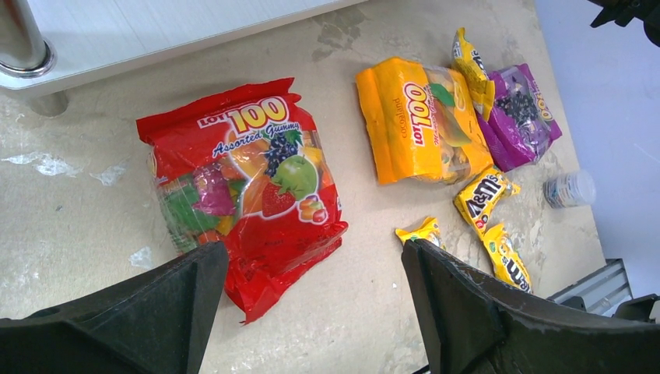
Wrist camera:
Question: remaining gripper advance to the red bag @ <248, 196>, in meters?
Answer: 0.07

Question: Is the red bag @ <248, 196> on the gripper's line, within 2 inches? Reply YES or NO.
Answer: NO

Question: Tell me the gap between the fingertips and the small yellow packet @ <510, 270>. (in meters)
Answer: 0.40

